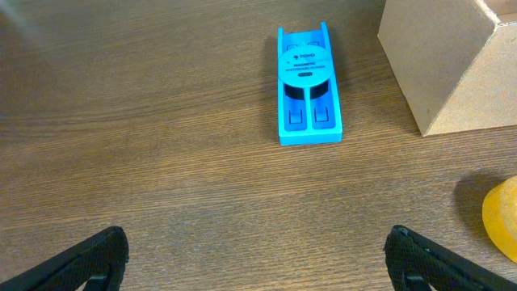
Report x, y, z in millimetres for the blue magnetic whiteboard duster, relative to the camera, with axes x forward, y right, z up. (223, 43, 31)
